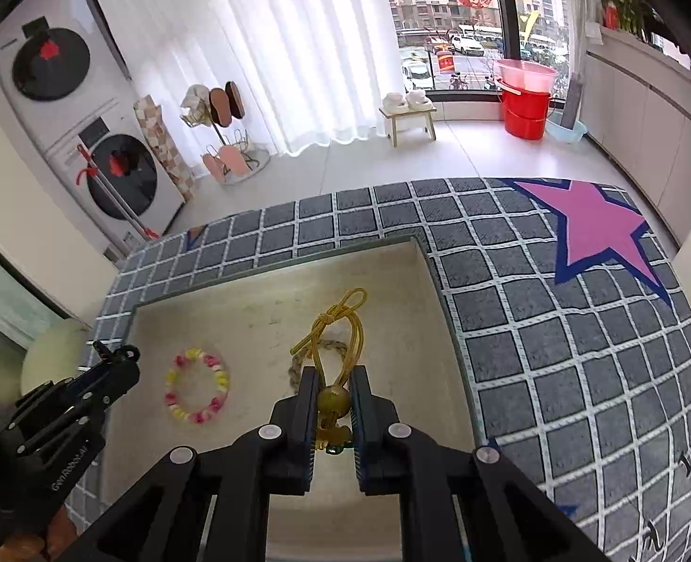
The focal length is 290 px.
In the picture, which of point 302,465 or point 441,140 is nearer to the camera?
point 302,465

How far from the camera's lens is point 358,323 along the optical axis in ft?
0.474

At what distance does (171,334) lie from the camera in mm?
251

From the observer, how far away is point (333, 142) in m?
1.660

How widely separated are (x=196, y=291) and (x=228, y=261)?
2.65 inches

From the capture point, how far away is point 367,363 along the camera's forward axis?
0.194m

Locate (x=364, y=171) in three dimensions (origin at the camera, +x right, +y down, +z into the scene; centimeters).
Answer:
(9.8, -54.2, 137.1)

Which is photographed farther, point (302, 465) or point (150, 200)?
point (150, 200)

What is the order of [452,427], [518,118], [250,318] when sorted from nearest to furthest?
[452,427], [250,318], [518,118]

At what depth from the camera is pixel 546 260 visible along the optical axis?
213 millimetres

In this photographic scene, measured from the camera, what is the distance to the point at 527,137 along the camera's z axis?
1.300 meters

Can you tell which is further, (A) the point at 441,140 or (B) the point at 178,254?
(A) the point at 441,140

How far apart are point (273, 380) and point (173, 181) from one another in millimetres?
1836

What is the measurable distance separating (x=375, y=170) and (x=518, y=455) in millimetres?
1387

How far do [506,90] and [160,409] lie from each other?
185.7 centimetres

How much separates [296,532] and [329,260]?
0.199m

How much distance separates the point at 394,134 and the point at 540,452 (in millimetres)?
1568

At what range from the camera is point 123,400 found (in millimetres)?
199

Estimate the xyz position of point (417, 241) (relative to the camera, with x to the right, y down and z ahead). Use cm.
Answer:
(5.4, -3.0, 21.1)

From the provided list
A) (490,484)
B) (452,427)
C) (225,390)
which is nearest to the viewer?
(490,484)

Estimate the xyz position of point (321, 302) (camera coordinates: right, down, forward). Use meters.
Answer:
(-0.019, 0.017, 0.233)

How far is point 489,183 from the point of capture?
0.284 metres

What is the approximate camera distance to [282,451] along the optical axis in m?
0.067
